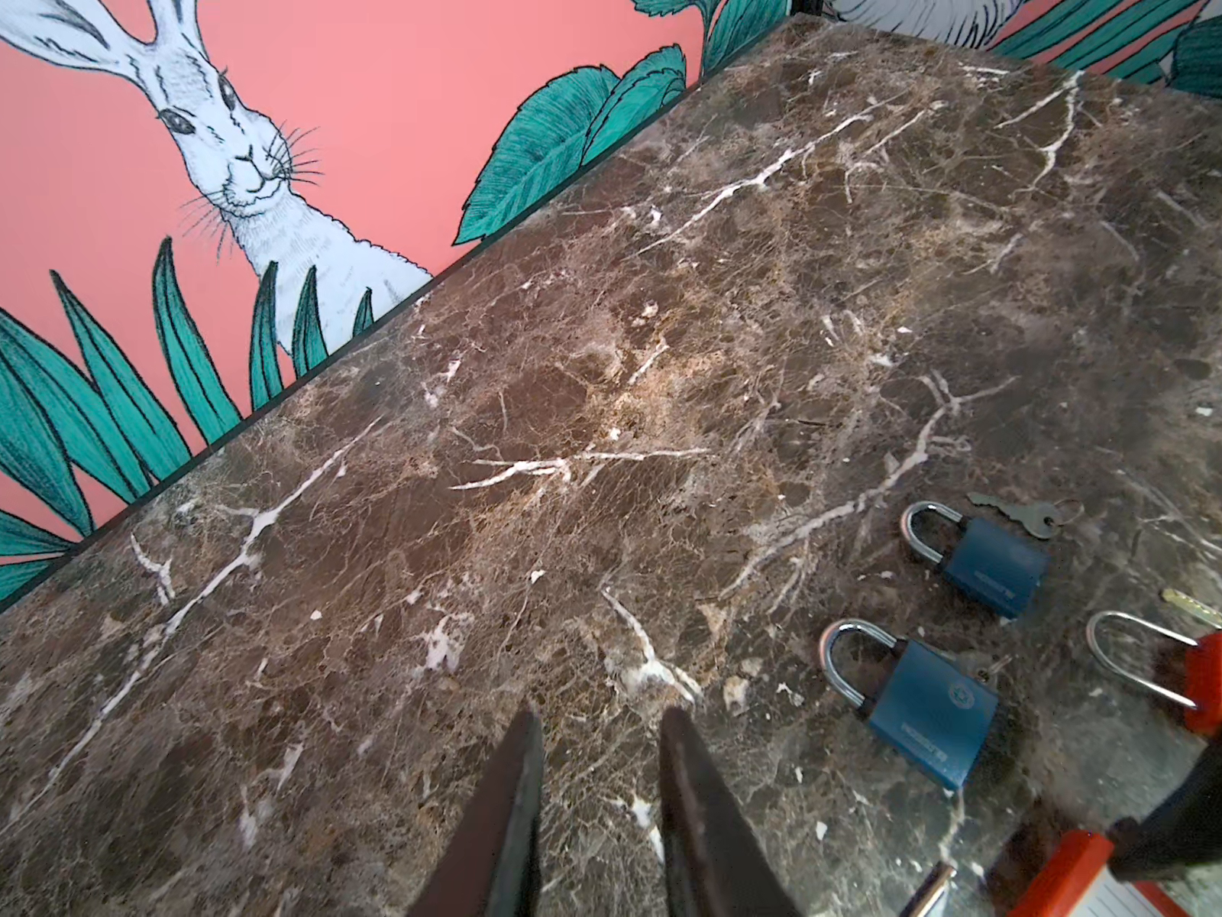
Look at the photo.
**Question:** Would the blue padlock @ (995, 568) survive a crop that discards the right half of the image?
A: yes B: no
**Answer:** B

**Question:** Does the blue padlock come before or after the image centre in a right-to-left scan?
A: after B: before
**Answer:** B

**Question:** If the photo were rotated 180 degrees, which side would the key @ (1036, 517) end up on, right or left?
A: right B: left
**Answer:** B

